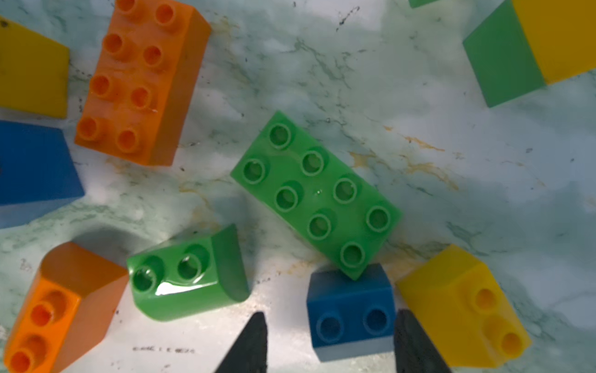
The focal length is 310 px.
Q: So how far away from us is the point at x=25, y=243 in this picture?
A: 154 millimeters
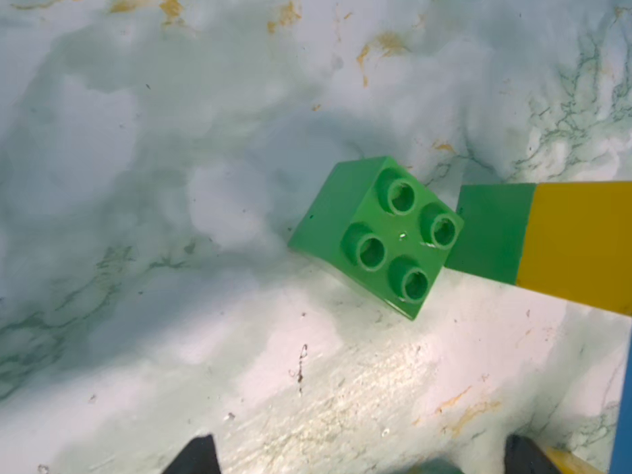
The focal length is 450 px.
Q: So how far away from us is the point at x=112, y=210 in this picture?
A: 134 millimeters
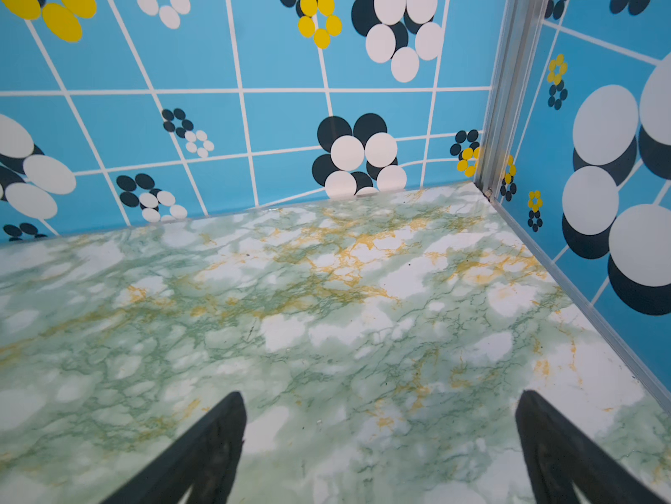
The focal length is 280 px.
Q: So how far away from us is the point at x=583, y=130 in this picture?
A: 290 millimeters
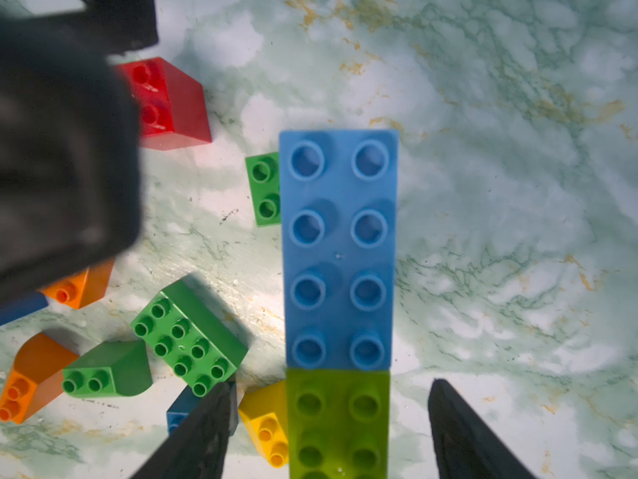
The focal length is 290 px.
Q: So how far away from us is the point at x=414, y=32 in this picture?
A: 154 millimeters
